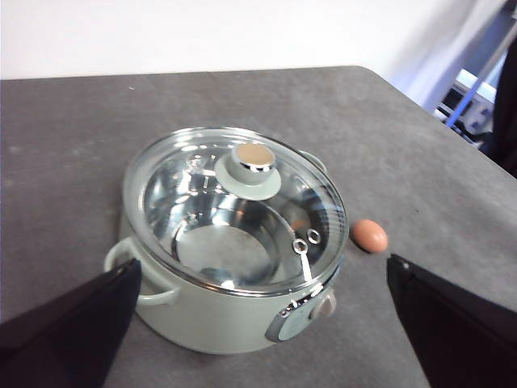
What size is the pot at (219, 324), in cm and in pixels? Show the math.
True span ≈ 26.8 cm
Edges: (203, 353), (256, 132)
Span in the image = √((256 − 203)² + (353 − 132)²) = 227 px
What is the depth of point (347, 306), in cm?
49.4
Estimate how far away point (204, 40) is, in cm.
83.1
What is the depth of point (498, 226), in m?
0.715
